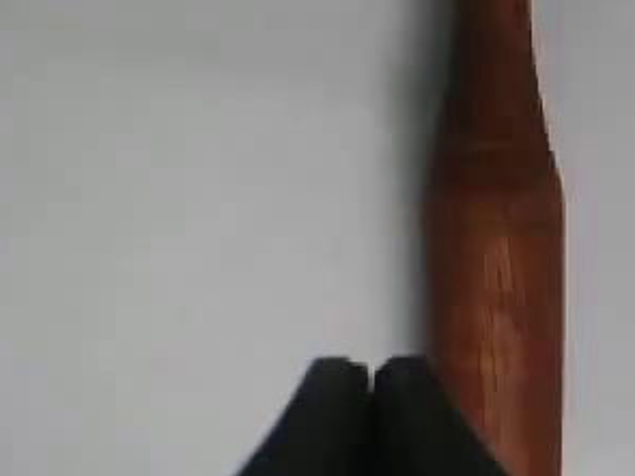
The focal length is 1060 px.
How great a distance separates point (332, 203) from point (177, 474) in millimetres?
78

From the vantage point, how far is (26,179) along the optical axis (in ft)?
0.81

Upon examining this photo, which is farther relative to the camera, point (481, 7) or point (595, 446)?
point (595, 446)

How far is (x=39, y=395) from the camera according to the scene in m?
0.26

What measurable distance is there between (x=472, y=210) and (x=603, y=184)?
49 mm

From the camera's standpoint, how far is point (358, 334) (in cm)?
26.1

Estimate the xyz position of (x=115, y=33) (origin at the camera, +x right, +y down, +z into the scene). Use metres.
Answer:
(-0.046, -0.046, 0.241)

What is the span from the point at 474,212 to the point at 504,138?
0.02 m

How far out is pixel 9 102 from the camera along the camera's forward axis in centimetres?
24.3

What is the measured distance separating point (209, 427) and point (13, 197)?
0.07 meters

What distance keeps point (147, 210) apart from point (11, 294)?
0.04 m

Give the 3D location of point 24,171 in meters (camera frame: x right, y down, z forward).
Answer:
(-0.067, -0.015, 0.247)

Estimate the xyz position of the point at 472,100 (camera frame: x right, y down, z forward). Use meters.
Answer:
(0.034, -0.030, 0.228)

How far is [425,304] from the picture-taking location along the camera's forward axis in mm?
259

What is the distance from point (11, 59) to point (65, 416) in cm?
8.6

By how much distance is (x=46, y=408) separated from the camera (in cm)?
26.1

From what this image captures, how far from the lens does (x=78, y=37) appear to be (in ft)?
0.79

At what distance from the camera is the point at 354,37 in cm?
24.4

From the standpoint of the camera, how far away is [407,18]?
24.4 centimetres
